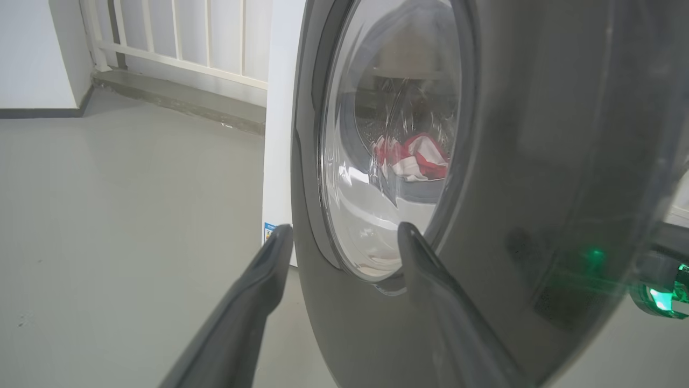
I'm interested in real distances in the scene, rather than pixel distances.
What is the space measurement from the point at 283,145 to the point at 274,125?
0.043 metres

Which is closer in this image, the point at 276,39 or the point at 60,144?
the point at 276,39

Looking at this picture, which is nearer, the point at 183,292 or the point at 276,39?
the point at 276,39

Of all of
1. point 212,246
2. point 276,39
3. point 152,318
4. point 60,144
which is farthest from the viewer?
point 60,144

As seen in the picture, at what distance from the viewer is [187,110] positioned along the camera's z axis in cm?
133.7

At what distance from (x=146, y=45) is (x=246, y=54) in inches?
19.92

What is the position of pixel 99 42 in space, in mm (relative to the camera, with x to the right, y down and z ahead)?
(-1138, -680, 1158)

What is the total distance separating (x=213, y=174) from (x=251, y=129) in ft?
1.273

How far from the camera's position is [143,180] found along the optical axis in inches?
35.25

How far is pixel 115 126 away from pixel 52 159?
31.6 centimetres

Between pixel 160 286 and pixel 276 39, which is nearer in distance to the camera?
pixel 276 39

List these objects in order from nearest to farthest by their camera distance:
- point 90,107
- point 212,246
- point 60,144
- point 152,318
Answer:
point 152,318 < point 212,246 < point 60,144 < point 90,107

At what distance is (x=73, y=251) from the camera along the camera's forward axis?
621mm

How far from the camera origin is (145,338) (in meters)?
0.510

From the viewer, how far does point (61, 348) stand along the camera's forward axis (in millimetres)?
454

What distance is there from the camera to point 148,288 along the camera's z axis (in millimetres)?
600

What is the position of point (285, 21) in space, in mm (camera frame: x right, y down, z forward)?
(-93, -266, 414)

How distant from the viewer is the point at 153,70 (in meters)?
1.309

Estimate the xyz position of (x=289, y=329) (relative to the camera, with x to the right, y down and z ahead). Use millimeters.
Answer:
(-119, 316, 583)

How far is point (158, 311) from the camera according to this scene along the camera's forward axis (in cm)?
56.0

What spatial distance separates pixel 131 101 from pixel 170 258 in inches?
47.22

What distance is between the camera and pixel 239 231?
79.3cm

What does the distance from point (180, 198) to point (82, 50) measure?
93.0 centimetres
